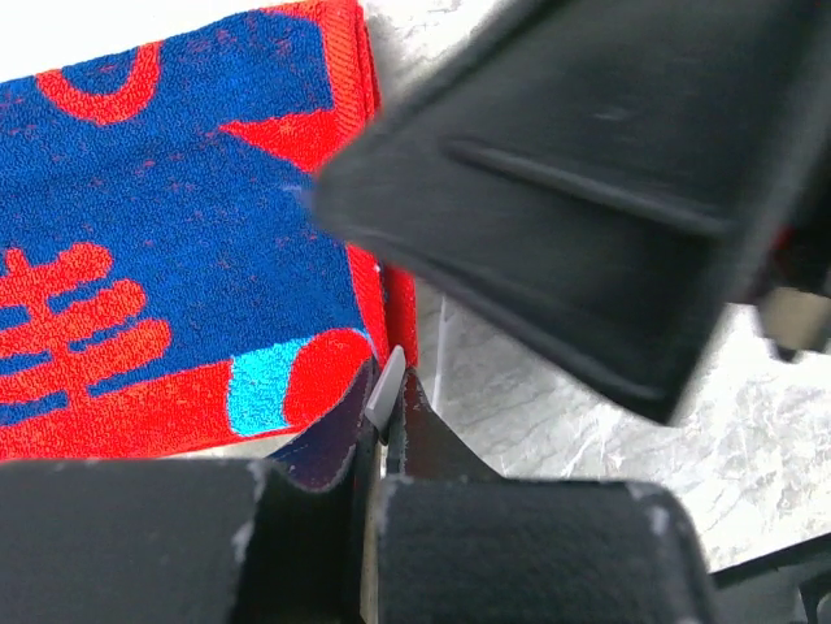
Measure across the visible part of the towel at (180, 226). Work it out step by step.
Actual size ≈ 13.8 cm
Edge pixels: (148, 44), (219, 444)
Size in the image = sqrt((219 - 148)^2 + (444 - 44)^2) = 406 px
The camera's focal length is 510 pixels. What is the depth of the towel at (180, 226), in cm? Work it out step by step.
Distance = focal length * actual size / size in the image = 510 * 13.8 / 406 = 17.3 cm
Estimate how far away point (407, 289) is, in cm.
18.1
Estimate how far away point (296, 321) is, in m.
0.181
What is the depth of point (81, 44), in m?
0.160
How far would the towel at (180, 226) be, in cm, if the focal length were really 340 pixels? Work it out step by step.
Distance = focal length * actual size / size in the image = 340 * 13.8 / 406 = 11.6 cm
